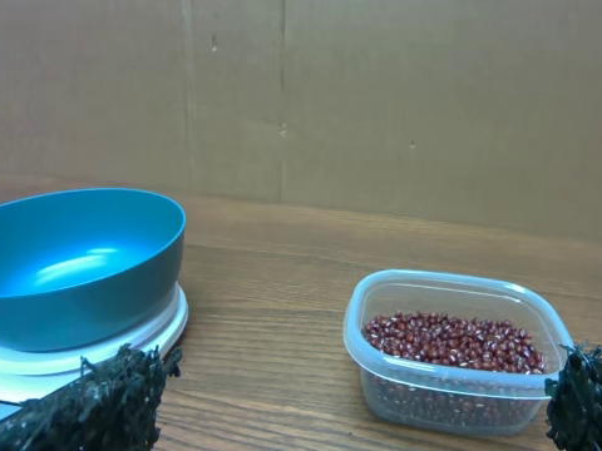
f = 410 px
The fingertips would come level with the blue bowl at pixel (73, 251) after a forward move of 26 cm.
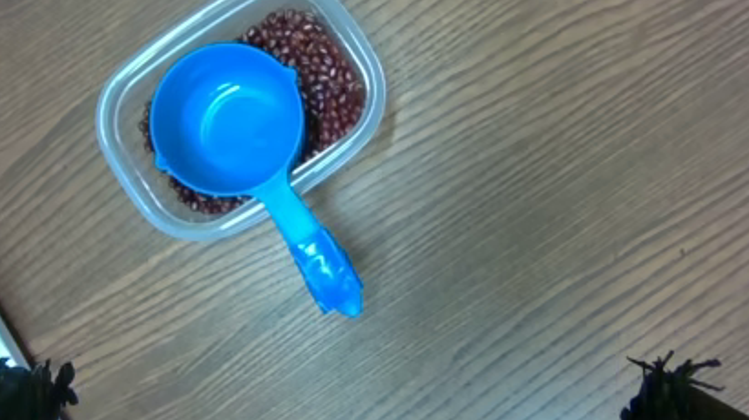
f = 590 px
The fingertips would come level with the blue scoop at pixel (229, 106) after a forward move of 29 cm.
